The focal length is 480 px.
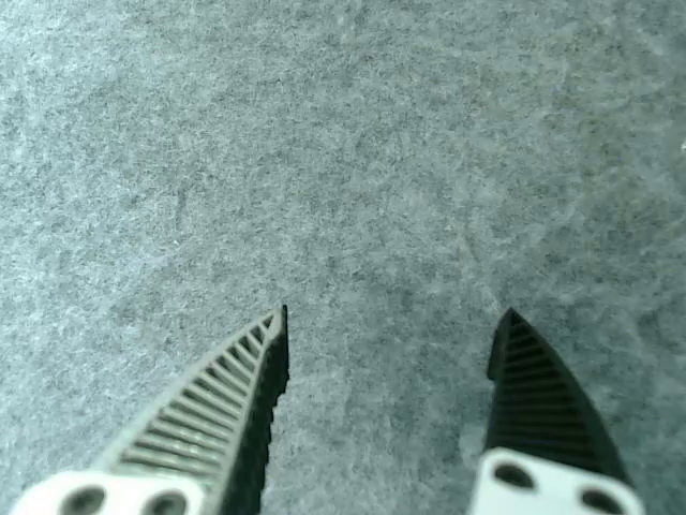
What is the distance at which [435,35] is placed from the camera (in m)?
0.19

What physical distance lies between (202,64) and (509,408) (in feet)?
0.60

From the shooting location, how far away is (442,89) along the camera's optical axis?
0.19 m

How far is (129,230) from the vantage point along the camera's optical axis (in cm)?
19.7

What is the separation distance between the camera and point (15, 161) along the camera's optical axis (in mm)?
211

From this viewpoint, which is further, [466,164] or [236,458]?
[466,164]

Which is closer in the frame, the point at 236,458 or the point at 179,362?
the point at 236,458

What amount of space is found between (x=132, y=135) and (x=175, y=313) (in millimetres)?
80

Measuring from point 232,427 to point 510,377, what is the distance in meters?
0.07

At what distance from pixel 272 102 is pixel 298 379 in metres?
0.11

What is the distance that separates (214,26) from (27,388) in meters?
0.17

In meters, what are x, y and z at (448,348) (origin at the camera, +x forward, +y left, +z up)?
(0.169, -0.037, -0.030)

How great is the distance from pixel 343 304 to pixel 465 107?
0.289 feet

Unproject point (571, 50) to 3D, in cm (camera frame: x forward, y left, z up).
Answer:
(18.1, -8.6, 7.8)

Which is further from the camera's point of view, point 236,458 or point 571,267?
point 571,267

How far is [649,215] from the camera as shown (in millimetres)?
165

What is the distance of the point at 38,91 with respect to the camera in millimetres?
218

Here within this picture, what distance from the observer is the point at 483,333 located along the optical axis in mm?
168

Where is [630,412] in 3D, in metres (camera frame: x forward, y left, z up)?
(0.156, -0.093, -0.048)

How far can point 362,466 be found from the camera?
0.17 m

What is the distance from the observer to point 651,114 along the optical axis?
17.1 cm
